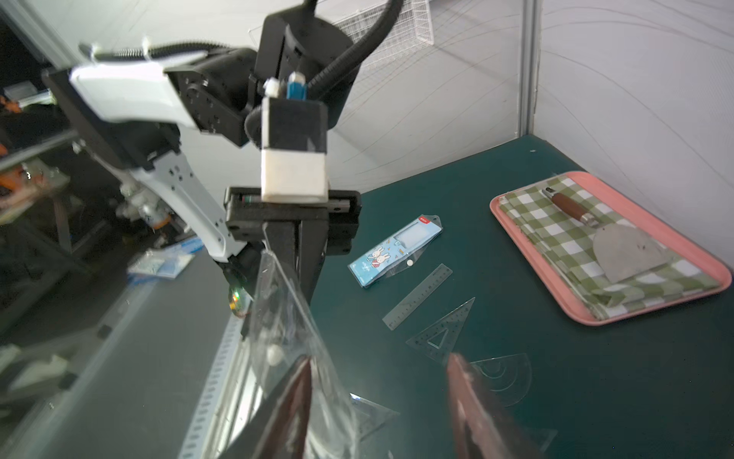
What's the camera's distance to the point at 481,315?
(A) 933 mm
(B) 439 mm
(C) 1984 mm
(D) 206 mm
Answer: B
what depth is the point at 361,359 at
(A) 218 mm
(B) 439 mm
Answer: B
Is the point at 230,436 out past 200 mm from the camera?
(A) No
(B) Yes
Answer: B
How far are the point at 645,25 and the point at 361,359 from each other?
(A) 430 mm
(B) 1785 mm
(C) 691 mm
(D) 1111 mm
Answer: C
What's the z-distance of the point at 645,25 from the camera?
(A) 414 mm
(B) 143 mm
(C) 243 mm
(D) 705 mm
Answer: A
Looking at this photo, what's the depth of the point at 444,393?
(A) 169 mm
(B) 371 mm
(C) 1785 mm
(D) 814 mm
Answer: B
